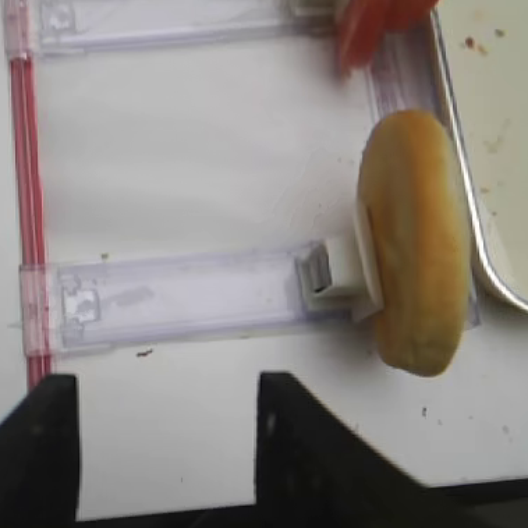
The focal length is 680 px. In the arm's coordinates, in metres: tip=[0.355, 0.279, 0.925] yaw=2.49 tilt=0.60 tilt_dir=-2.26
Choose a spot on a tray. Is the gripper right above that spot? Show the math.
Tray: pixel (498, 275)
Spot straight below the gripper: (153, 420)
Gap right in the image ≈ 0.150 m
Gap up in the image ≈ 0.060 m
Image right, in the arm's axes = (cos(yaw), sin(yaw)) = (cos(2.49), sin(2.49)) = (-0.795, 0.606)
Image up, in the arm's axes = (-sin(yaw), cos(yaw)) = (-0.606, -0.795)
Move = gap right × image right + gap up × image up = 0.150 × (-0.795, 0.606) + 0.060 × (-0.606, -0.795) = (-0.156, 0.043) m
Target = tip + move = (0.355, 0.279) + (-0.156, 0.043) = (0.199, 0.322) m
Length of the move = √((-0.156)² + 0.043²) = 0.162 m
Lined up (within 0.02 m)? 0.162 ≥ 0.02, so no
